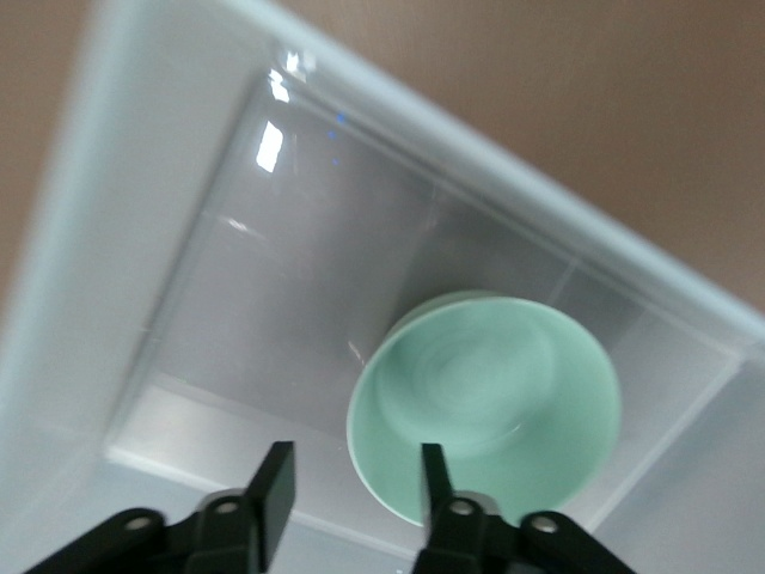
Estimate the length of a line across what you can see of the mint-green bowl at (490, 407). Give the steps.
Real size ~ 12.7 cm
Opposite edges: (348, 412), (621, 402)
Size in the image = sqrt((621 - 348)**2 + (412 - 402)**2) = 273 px
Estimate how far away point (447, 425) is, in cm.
25.2
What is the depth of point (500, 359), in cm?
23.8
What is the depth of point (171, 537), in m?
0.11
